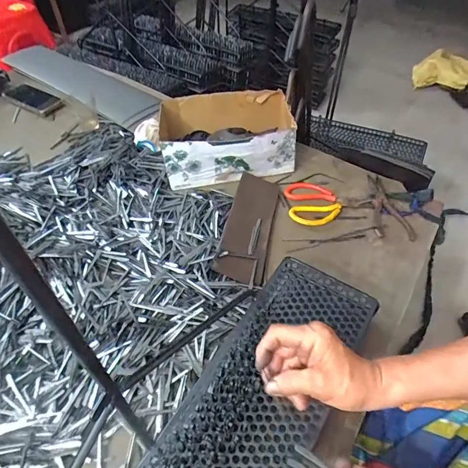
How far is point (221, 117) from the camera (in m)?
0.749
